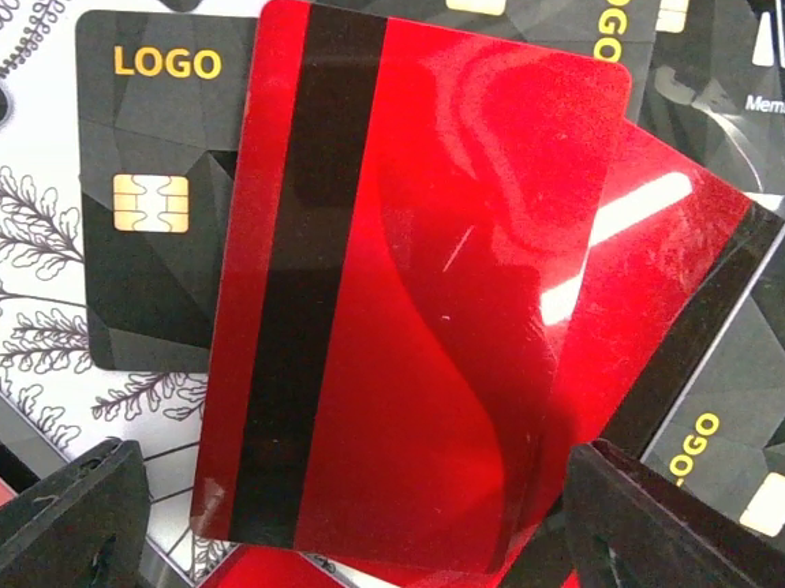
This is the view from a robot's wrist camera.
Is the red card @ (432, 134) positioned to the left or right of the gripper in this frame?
Easy: right.

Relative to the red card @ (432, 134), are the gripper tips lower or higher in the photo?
The gripper tips are lower in the photo.

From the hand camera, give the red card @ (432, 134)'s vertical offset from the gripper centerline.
About 52mm up.

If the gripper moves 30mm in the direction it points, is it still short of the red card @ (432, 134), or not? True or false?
False

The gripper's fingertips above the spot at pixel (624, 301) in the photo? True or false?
False.

